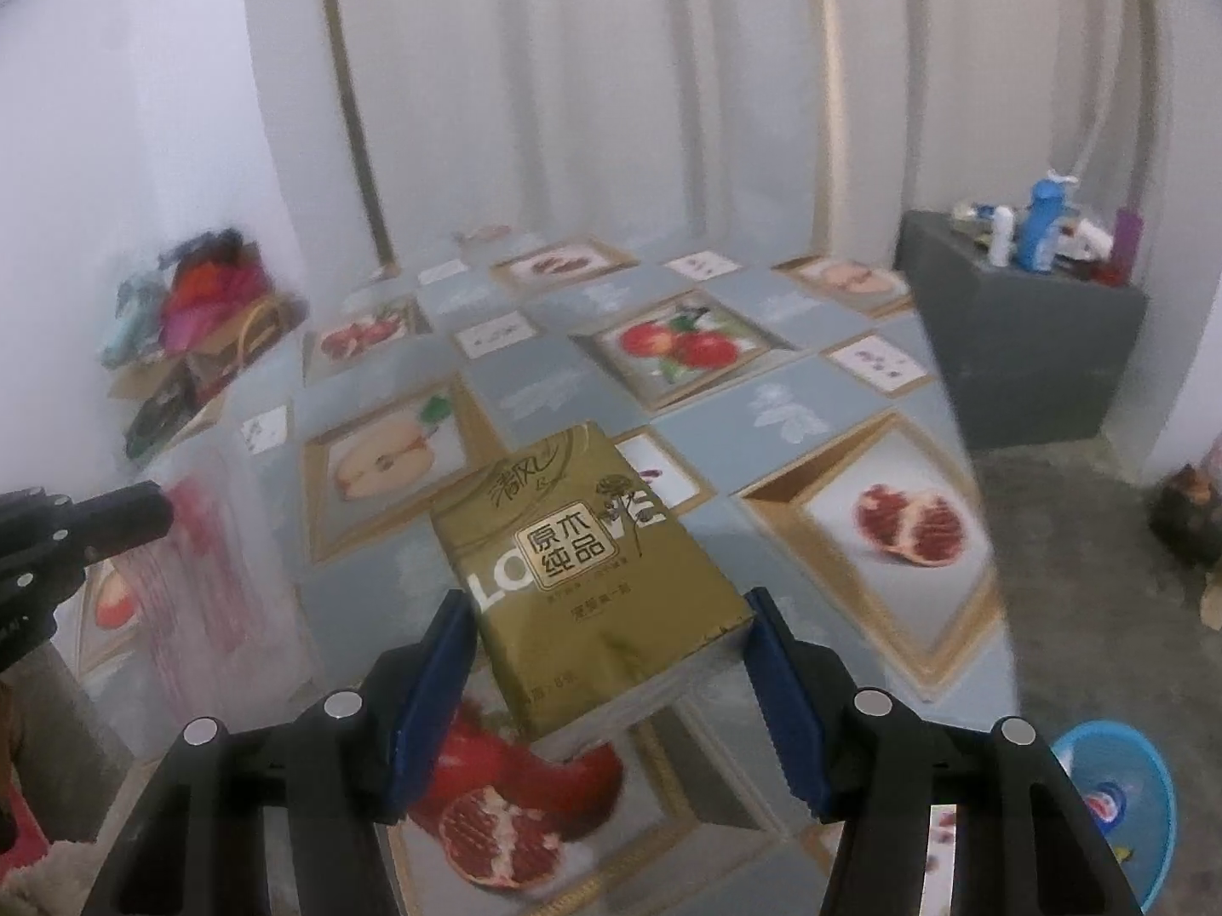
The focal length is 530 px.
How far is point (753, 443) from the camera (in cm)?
27.2
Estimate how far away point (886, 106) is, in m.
0.699
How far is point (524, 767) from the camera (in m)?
0.161
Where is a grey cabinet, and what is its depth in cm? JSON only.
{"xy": [1016, 356], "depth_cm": 72.5}
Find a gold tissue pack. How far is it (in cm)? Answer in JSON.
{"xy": [573, 558], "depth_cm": 11.1}
